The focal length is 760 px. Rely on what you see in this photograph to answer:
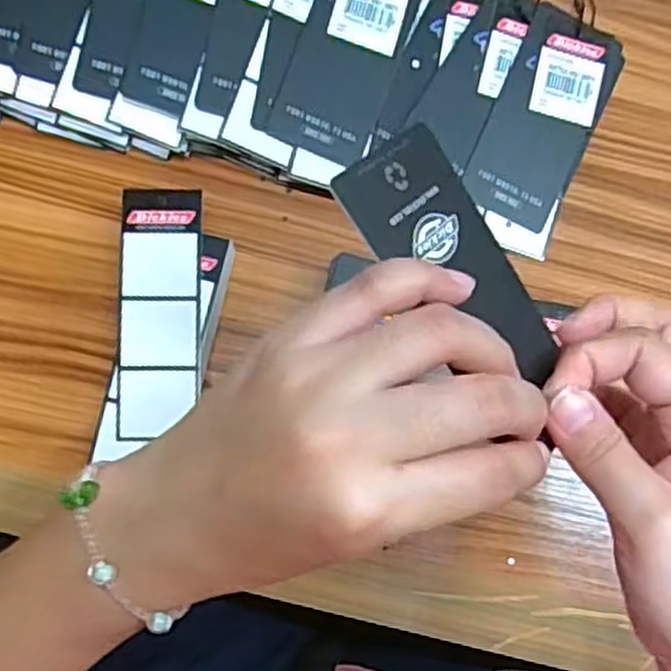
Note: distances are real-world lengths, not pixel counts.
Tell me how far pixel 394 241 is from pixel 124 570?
128mm

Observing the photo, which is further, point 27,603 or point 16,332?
point 16,332

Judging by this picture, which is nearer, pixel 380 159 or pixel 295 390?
pixel 295 390

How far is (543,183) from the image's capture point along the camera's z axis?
398mm

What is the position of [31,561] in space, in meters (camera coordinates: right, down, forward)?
(-0.101, 0.076, 0.250)

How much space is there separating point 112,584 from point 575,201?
0.297 meters

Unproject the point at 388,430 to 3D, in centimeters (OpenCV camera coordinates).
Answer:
(1.3, 2.4, 18.5)

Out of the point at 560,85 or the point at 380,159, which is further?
the point at 560,85

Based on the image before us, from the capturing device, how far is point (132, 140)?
1.326ft

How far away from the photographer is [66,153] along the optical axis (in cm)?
40.7

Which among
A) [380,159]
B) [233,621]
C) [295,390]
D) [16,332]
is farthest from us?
[233,621]

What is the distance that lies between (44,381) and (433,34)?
0.262 meters

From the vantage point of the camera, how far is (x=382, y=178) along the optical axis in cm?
22.9

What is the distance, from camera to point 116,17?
0.396 metres

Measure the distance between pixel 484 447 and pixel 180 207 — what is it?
23.0 centimetres

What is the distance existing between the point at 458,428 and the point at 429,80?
0.865 ft

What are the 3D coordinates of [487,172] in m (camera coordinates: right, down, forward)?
(0.078, -0.081, 0.396)

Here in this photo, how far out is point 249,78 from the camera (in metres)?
0.394

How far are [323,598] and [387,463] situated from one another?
19.1cm

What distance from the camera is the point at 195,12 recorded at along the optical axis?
397mm

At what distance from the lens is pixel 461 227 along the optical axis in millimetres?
241

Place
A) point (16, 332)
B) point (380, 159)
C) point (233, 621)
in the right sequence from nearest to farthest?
point (380, 159), point (16, 332), point (233, 621)

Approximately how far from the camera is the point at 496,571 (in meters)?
0.358
